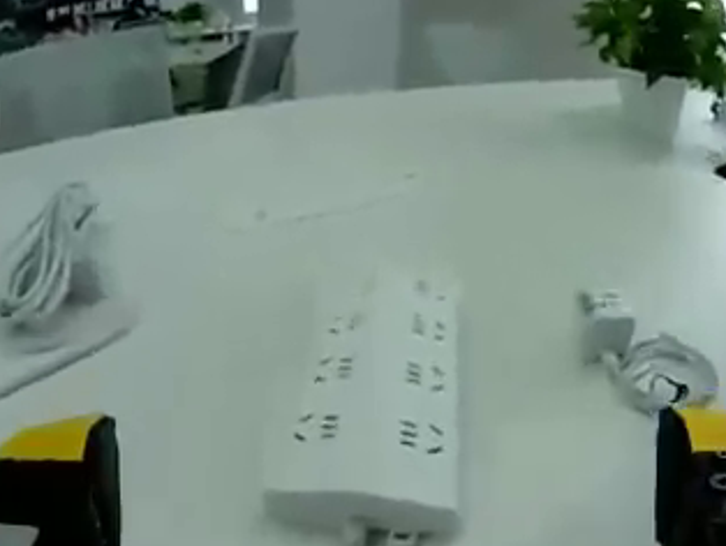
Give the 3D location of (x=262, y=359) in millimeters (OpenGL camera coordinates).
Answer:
(-66, -59, -320)

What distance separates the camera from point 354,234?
1.563 feet

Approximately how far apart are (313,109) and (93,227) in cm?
57.9

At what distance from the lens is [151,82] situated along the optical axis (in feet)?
3.467

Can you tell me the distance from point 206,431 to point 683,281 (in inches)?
16.33

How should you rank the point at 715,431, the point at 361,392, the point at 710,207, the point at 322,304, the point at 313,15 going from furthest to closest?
the point at 313,15 → the point at 710,207 → the point at 322,304 → the point at 361,392 → the point at 715,431

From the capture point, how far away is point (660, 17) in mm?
709

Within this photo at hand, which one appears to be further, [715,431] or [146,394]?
[146,394]

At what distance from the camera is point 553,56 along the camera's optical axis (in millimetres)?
2542

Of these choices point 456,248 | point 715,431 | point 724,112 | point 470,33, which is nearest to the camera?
point 715,431

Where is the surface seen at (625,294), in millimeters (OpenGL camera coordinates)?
(221, -26, -376)

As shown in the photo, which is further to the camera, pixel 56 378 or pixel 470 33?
pixel 470 33

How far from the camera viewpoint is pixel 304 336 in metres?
0.341

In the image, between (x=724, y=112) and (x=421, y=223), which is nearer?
(x=421, y=223)

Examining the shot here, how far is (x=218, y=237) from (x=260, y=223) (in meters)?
0.048

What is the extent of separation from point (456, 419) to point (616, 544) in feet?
0.366

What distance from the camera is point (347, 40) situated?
9.876ft

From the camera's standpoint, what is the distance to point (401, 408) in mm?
248

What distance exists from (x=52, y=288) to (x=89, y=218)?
0.158 meters

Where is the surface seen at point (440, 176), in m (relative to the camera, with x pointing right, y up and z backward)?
(0.099, 0.121, -0.613)

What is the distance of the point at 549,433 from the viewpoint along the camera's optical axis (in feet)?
0.863

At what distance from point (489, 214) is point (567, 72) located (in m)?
2.489

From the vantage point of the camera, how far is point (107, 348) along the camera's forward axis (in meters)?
0.318
